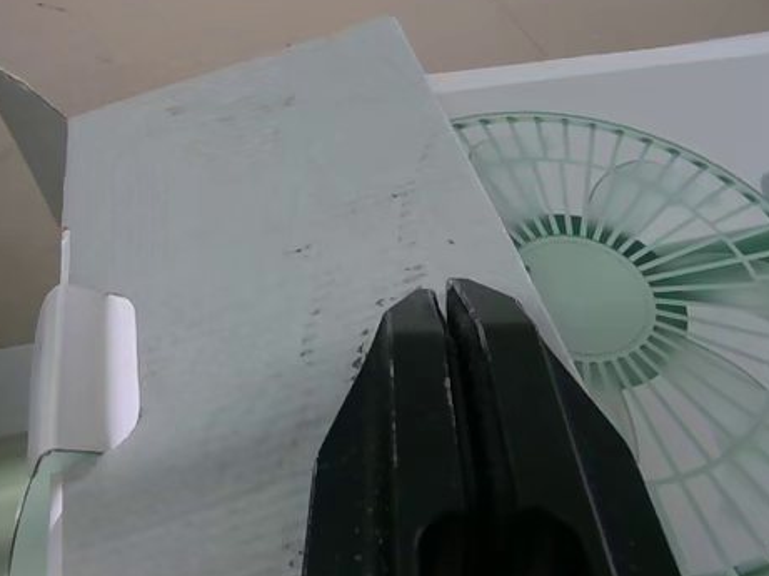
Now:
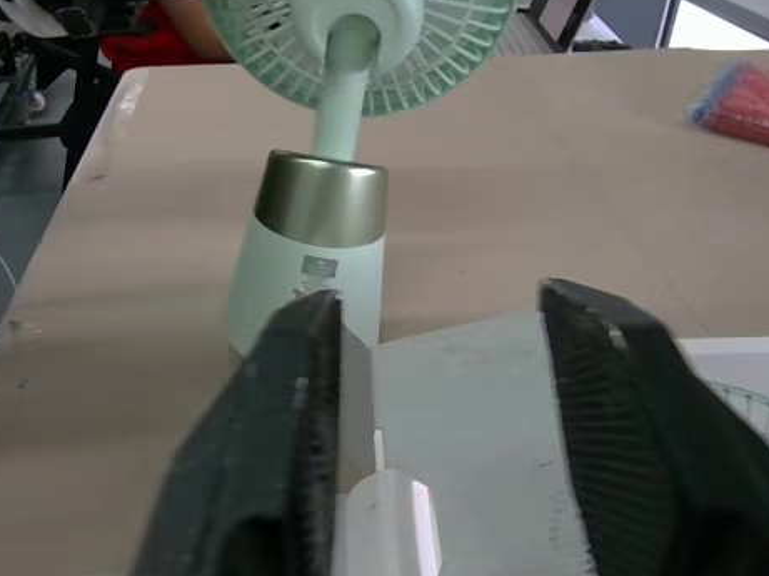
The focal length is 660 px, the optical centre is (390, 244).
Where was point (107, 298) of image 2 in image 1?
out of view
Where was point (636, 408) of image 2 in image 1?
on the gripper
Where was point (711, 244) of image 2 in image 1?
out of view
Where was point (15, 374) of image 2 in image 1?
out of view
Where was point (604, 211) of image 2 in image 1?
out of view
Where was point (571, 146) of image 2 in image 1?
out of view
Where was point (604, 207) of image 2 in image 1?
out of view
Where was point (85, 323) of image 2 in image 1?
out of view
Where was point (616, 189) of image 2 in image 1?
out of view
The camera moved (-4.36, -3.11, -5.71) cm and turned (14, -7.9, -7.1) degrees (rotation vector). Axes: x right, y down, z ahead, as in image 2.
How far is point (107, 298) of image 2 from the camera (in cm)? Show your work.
Same point in image 1: out of view, so can't triangulate
Depth: about 37.4 cm
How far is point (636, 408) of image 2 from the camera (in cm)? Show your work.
Same point in image 1: it moves with the camera, so can't triangulate
Depth: about 6.8 cm
